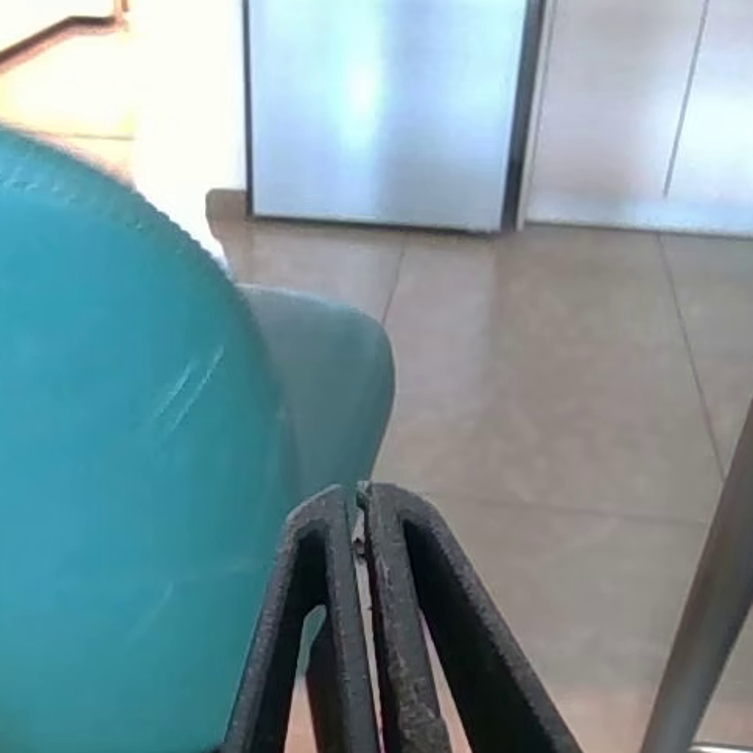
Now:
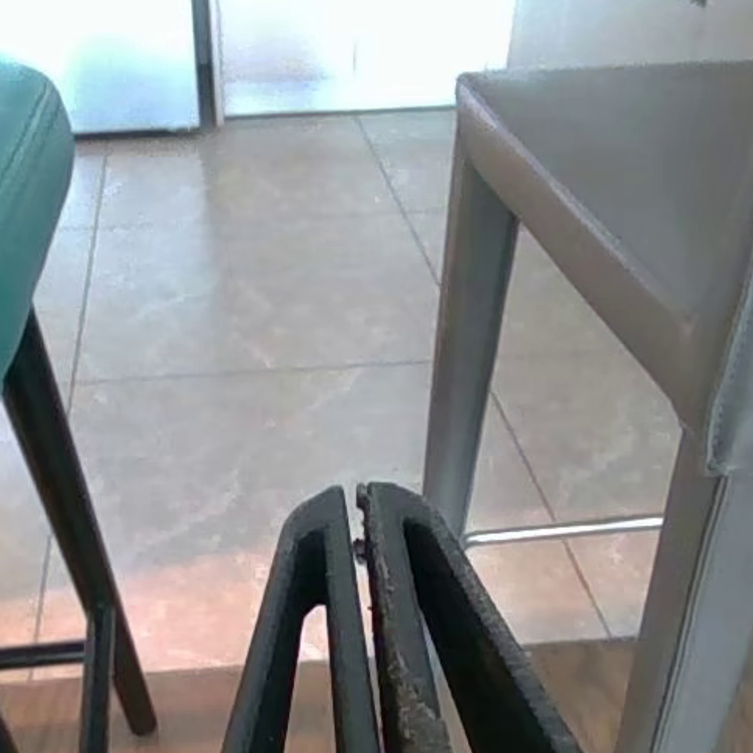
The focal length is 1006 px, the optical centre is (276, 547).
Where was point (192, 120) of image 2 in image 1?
[492, 223]
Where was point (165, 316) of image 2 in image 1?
[433, 428]
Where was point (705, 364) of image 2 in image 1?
out of view
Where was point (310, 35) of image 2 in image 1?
[626, 153]
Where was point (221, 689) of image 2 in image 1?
out of view
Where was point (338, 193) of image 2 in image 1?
[625, 320]
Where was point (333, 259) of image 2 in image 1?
[608, 392]
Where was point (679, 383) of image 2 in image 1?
out of view
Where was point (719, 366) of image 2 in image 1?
out of view
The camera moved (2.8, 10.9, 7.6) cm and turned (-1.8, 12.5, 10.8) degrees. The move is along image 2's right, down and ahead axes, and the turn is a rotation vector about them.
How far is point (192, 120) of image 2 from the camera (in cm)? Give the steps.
In image 1: (492, 223)
Lens distortion: small
With the camera's turn undone = (492, 223) rotated by (1.8, -12.5, -10.8) degrees = (205, 179)
Parallax in y = 179 - 120 = 59 px
Pixels from centre = 179 - 547 = -368 px
Depth = (focal length * move down - pixels from centre * move ahead) / parallax = (1006 * 10.9 - (-368) * 7.6) / 59 = (10965.4 - (-2796.8)) / 59 = 13762.2 / 59 = 233.3 cm
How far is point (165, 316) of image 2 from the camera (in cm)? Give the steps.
In image 1: (433, 428)
Lens distortion: small
With the camera's turn undone = (433, 428) rotated by (1.8, -12.5, -10.8) degrees = (186, 390)
Parallax in y = 390 - 316 = 74 px
Pixels from centre = 390 - 547 = -157 px
Depth = (focal length * move down - pixels from centre * move ahead) / parallax = (1006 * 10.9 - (-157) * 7.6) / 74 = (10965.4 - (-1193.2)) / 74 = 12158.6 / 74 = 164.3 cm
